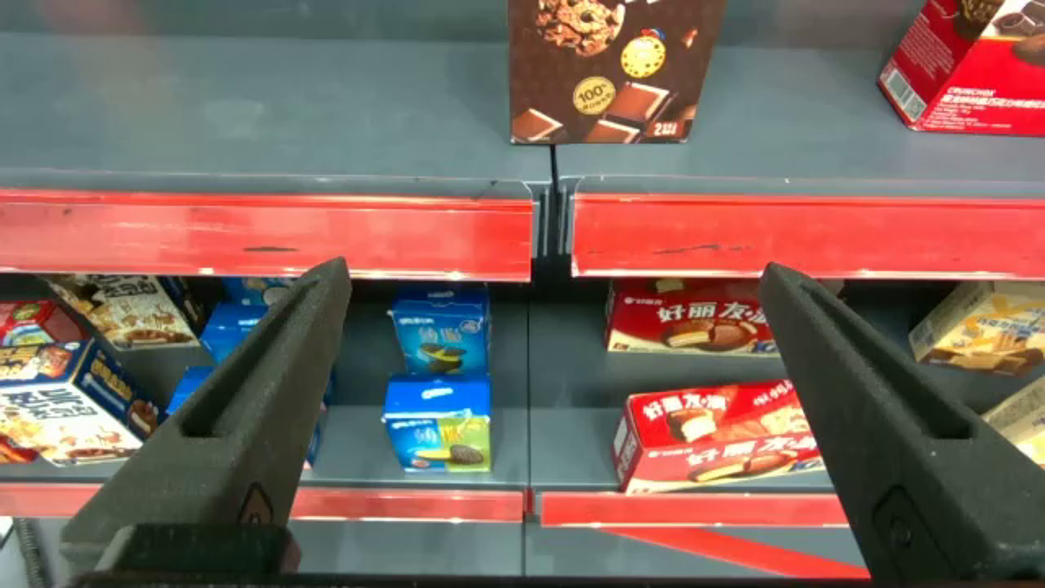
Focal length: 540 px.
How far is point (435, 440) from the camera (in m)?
0.51
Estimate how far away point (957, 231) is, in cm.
25.5
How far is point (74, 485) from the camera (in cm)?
56.3
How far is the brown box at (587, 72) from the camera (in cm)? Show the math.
Actual size ≈ 8.7 cm
Endpoints: (510, 72), (706, 72)
Apparent size = 706 - 510 = 196 px
Distance from the camera = focal length × actual size / apparent size = 540 × 8.7 / 196 = 24.0 cm
